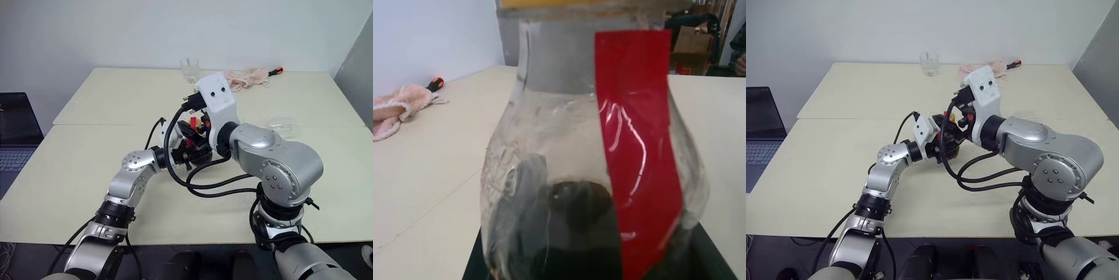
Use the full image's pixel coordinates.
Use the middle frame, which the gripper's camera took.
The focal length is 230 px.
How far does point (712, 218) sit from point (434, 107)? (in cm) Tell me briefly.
Around 53 cm.
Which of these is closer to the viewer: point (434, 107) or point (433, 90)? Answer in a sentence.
Point (434, 107) is nearer.
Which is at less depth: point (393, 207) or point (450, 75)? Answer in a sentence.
The nearer one is point (393, 207).
